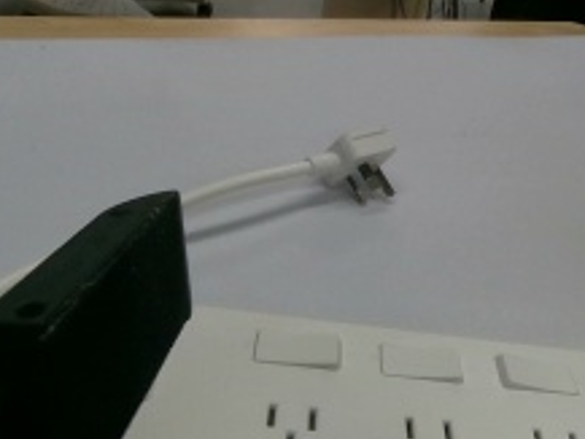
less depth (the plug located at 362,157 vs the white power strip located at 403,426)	The white power strip
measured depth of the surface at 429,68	19.6 in
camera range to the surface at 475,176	14.3 in
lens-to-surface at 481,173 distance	14.4 in
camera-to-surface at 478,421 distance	7.5 in
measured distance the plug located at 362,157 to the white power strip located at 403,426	6.1 in
